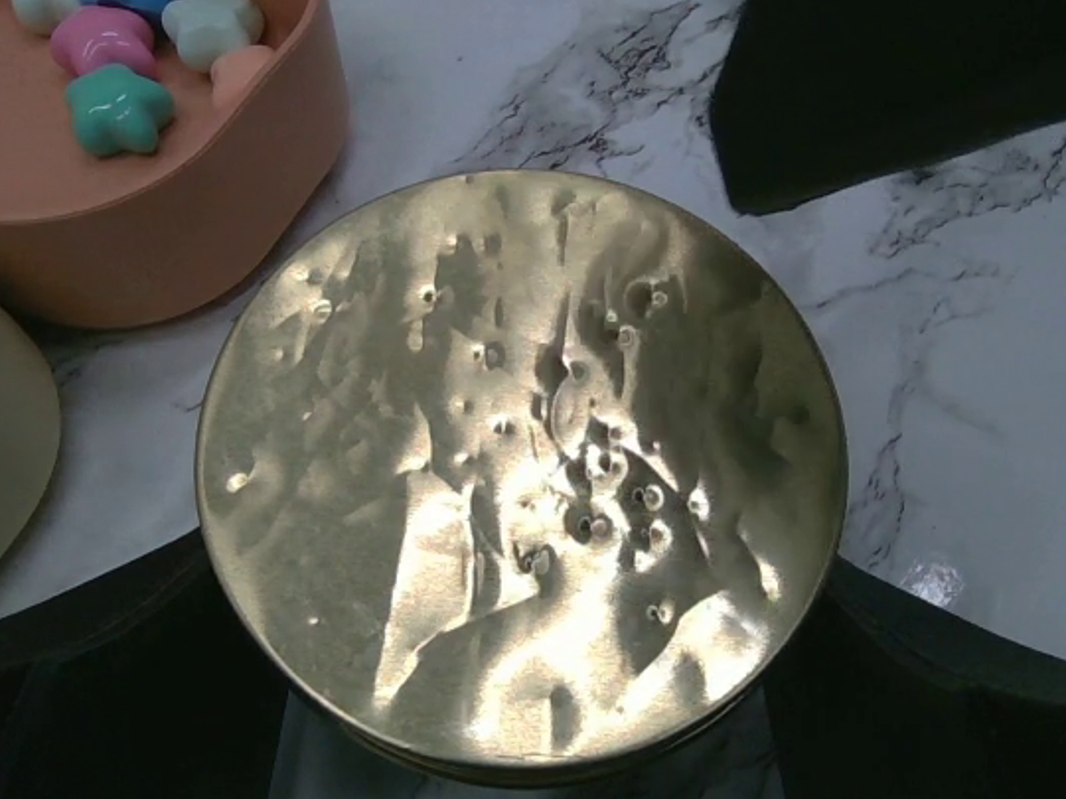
Query: Is the breadth of the gold lid near (522, 458) smaller than 10cm? Answer in JSON.
Result: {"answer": true}
